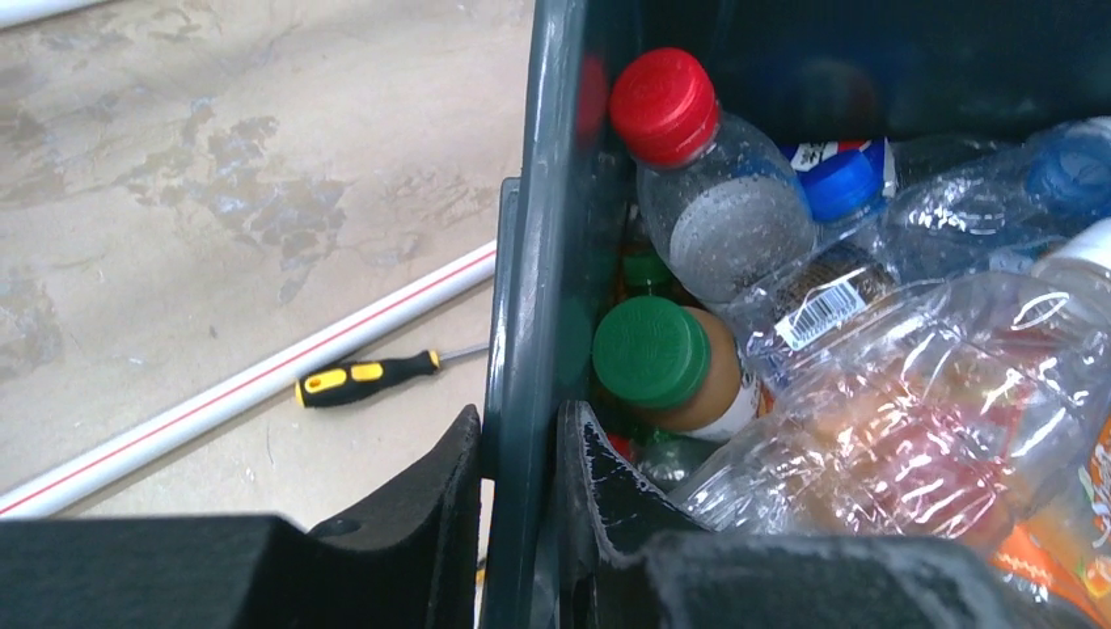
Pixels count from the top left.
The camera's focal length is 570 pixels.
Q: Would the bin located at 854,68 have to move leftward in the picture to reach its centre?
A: Yes
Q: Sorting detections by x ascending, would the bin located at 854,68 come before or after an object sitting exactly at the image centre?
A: After
